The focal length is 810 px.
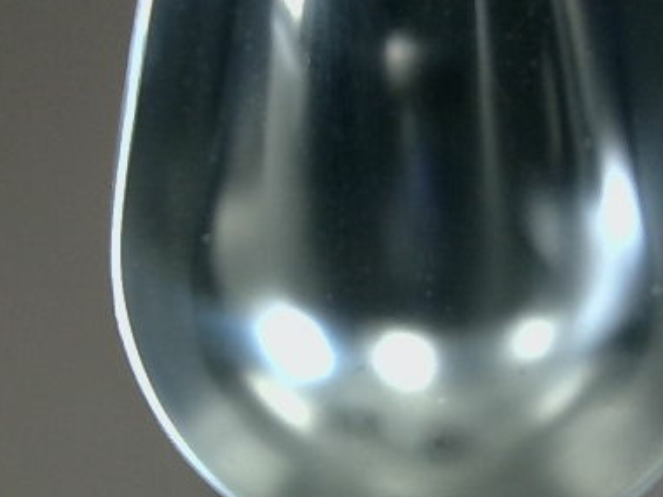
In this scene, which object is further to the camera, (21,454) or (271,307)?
(21,454)

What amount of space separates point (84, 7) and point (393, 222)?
20.1 cm

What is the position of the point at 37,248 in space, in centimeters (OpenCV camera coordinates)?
(-11.7, 0.0, 32.7)

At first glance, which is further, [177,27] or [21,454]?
[21,454]

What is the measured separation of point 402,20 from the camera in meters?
0.15

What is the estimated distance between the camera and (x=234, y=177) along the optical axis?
0.504 feet

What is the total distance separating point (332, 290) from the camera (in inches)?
6.02

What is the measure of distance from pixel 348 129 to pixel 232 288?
0.04 metres

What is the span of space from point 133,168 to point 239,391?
1.76 inches

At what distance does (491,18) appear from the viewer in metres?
0.15

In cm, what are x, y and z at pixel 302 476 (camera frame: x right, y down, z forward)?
(-0.5, 3.9, 13.8)

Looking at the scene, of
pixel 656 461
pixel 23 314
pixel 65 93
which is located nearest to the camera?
pixel 656 461

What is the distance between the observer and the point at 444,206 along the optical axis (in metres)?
0.15

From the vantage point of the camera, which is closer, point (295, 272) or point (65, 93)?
point (295, 272)

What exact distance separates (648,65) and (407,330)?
6.6 cm

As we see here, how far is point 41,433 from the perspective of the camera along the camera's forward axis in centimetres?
34.7

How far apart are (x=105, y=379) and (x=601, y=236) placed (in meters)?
0.25

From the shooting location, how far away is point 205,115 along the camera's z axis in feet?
0.50

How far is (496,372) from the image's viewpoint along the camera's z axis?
14.9 centimetres

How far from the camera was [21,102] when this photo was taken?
0.31 metres

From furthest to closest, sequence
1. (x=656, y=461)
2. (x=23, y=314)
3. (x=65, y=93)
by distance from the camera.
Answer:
(x=23, y=314)
(x=65, y=93)
(x=656, y=461)

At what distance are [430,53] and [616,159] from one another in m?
0.04

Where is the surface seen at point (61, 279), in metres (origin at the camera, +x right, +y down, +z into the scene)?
(-0.109, 0.013, 0.330)
